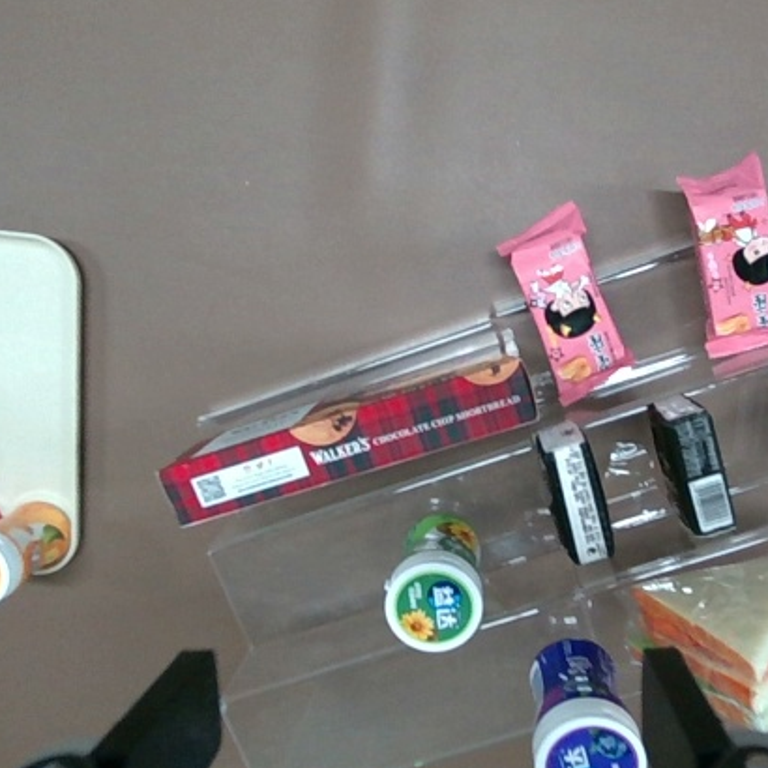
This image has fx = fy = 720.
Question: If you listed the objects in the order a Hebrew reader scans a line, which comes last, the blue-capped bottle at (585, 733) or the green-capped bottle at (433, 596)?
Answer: the green-capped bottle

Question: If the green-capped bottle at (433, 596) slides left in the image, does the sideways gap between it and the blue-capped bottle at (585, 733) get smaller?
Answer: no

